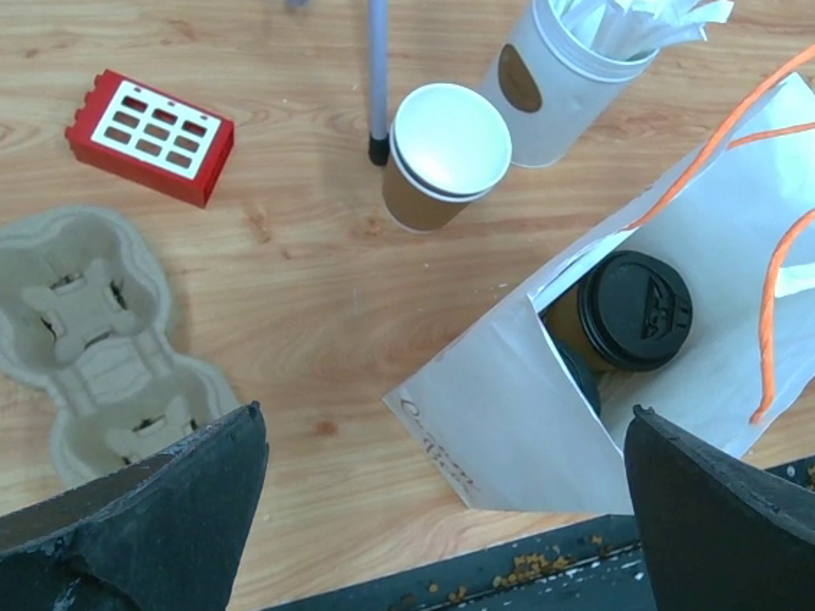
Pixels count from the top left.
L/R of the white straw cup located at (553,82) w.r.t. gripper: right
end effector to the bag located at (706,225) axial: 0.244m
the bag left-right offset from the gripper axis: 0.170m right
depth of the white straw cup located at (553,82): 0.482m
